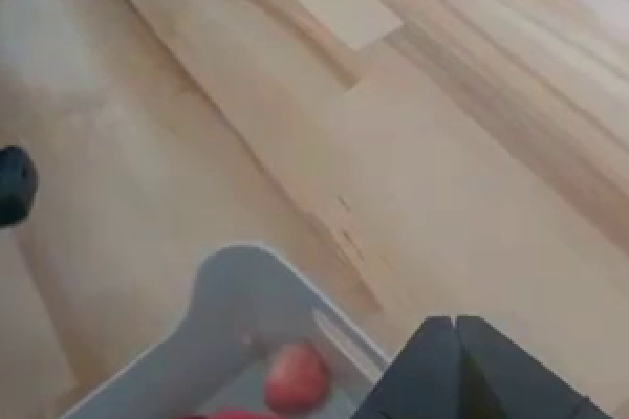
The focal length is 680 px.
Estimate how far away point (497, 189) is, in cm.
36.5
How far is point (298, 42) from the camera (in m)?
0.452
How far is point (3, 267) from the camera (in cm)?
37.3
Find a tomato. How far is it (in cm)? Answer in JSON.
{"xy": [300, 373], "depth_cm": 29.2}
